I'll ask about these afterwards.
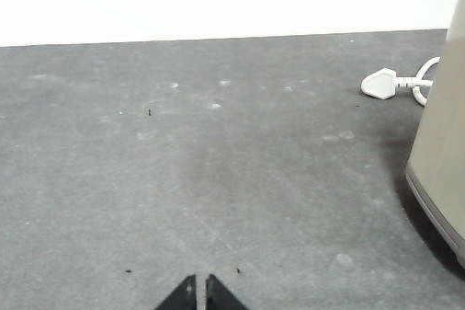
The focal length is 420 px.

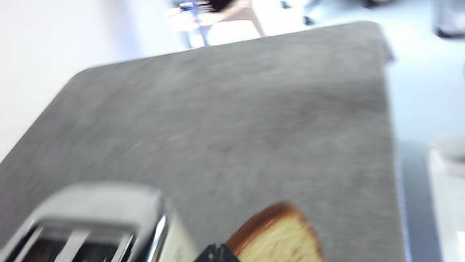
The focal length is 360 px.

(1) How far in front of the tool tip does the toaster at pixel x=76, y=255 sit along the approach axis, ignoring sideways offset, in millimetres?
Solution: about 136 mm
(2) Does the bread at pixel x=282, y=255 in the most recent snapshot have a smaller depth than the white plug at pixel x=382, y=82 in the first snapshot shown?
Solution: yes
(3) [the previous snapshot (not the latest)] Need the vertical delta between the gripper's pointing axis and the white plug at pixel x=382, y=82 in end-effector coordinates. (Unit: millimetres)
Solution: up by 34 mm
